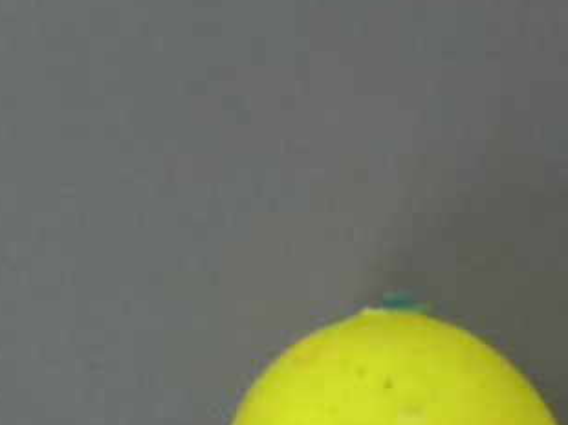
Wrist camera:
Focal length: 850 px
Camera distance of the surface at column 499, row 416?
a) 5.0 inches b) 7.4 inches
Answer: a) 5.0 inches
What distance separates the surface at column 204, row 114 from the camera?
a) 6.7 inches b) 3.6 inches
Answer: a) 6.7 inches
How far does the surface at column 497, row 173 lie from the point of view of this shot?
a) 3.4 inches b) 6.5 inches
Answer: b) 6.5 inches
